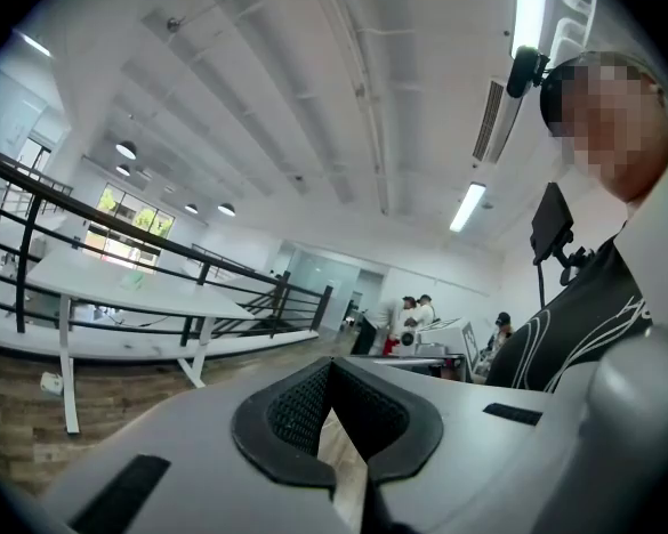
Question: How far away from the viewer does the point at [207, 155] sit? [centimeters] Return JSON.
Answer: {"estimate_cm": 478}

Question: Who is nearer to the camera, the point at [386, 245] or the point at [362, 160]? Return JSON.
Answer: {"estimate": "point at [362, 160]"}

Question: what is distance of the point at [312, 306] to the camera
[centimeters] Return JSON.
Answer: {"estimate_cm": 503}

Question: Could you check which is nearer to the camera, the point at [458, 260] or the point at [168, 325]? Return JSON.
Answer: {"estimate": "point at [168, 325]"}

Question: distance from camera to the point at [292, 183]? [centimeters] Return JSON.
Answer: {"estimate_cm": 564}

